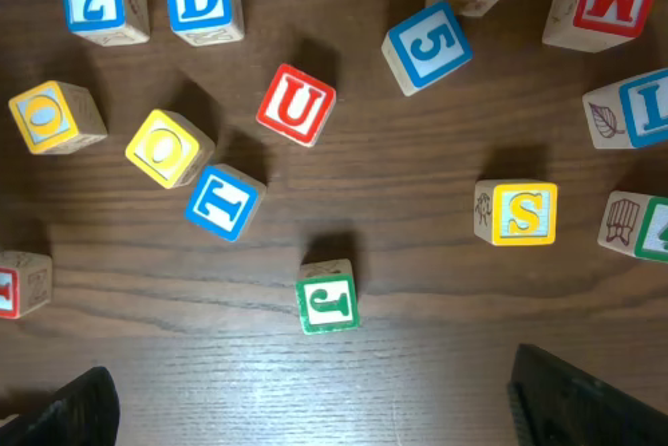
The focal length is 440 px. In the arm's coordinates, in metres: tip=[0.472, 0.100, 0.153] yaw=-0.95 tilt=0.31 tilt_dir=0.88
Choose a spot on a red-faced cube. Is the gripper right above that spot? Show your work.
Red-faced cube: at (299, 101)
Going straight down, the gripper lands at: (321, 266)
Gap right in the image: about -0.011 m
Gap up in the image: about 0.083 m
Image right, in the arm's axes = (cos(yaw), sin(yaw)) = (cos(-0.95), sin(-0.95)) = (0.582, -0.813)
Image up, in the arm's axes = (-sin(yaw), cos(yaw)) = (0.813, 0.582)
Move = gap right * image right + gap up * image up = -0.011 * (0.582, -0.813) + 0.083 * (0.813, 0.582) = (0.061, 0.057) m
Goal = tip + move = (0.472, 0.100) + (0.061, 0.057) = (0.533, 0.157) m
Distance to move = sqrt(0.061^2 + 0.057^2) = 0.083 m
Lined up (within 0.02 m)? 0.083 >= 0.02, so no
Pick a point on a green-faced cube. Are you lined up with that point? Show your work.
Green-faced cube: at (325, 293)
Going straight down, the gripper lands at: (321, 266)
Gap right in the image: about 0.003 m
Gap up in the image: about -0.013 m
Image right, in the arm's axes = (cos(yaw), sin(yaw)) = (cos(-0.95), sin(-0.95)) = (0.582, -0.813)
Image up, in the arm's axes = (-sin(yaw), cos(yaw)) = (0.813, 0.582)
Move = gap right * image right + gap up * image up = 0.003 * (0.582, -0.813) + (-0.013) * (0.813, 0.582) = (-0.009, -0.010) m
Goal = tip + move = (0.472, 0.100) + (-0.009, -0.010) = (0.463, 0.090) m
Distance to move = sqrt((-0.009)^2 + (-0.010)^2) = 0.013 m
Lined up (within 0.02 m)? 0.013 < 0.02, so yes
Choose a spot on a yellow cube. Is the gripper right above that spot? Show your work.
Yellow cube: at (55, 113)
Going straight down, the gripper lands at: (321, 266)
Gap right in the image: about -0.136 m
Gap up in the image: about 0.079 m
Image right, in the arm's axes = (cos(yaw), sin(yaw)) = (cos(-0.95), sin(-0.95)) = (0.582, -0.813)
Image up, in the arm's axes = (-sin(yaw), cos(yaw)) = (0.813, 0.582)
Move = gap right * image right + gap up * image up = -0.136 * (0.582, -0.813) + 0.079 * (0.813, 0.582) = (-0.015, 0.157) m
Goal = tip + move = (0.472, 0.100) + (-0.015, 0.157) = (0.457, 0.257) m
Distance to move = sqrt((-0.015)^2 + 0.157^2) = 0.158 m
Lined up (within 0.02 m)? 0.158 >= 0.02, so no
